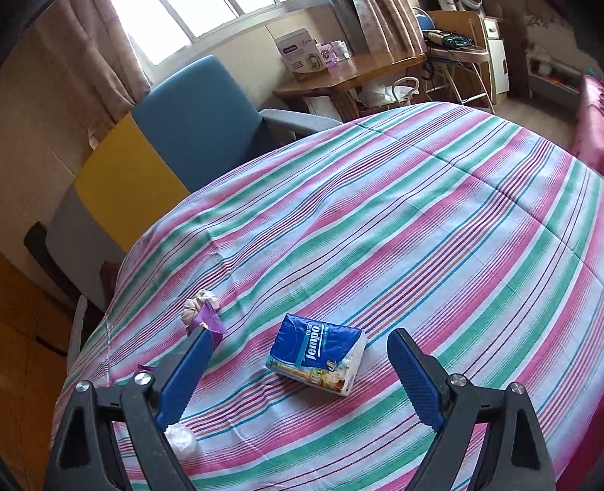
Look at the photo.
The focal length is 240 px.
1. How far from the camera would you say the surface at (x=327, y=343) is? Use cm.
17.1
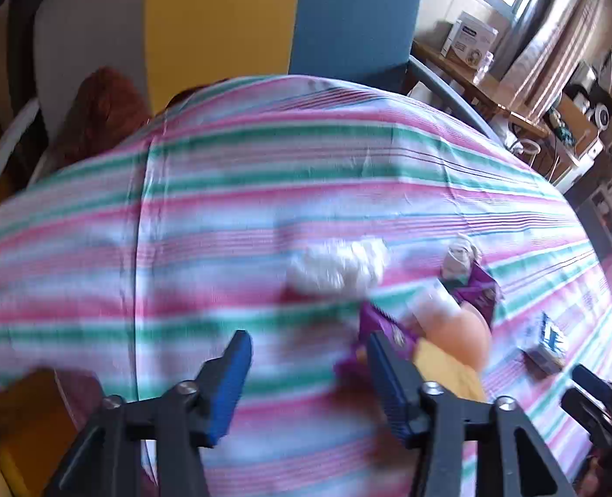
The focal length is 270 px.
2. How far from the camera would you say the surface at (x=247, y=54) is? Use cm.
55.0
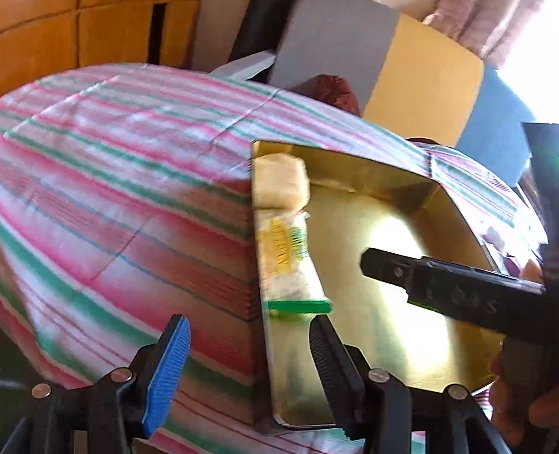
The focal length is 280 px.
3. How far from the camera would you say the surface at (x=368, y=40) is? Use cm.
83.3
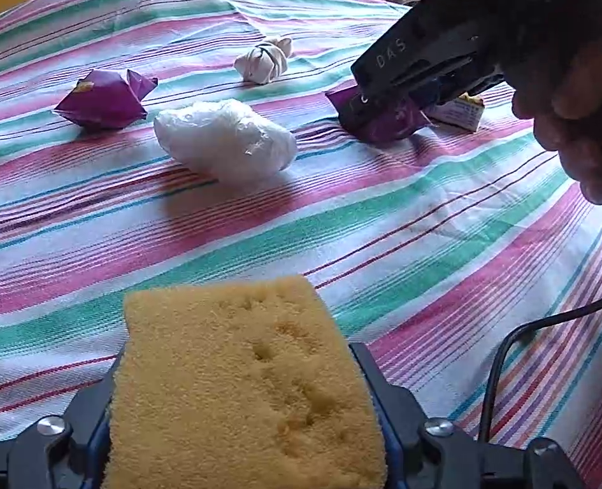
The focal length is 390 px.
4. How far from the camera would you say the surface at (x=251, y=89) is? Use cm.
27.4
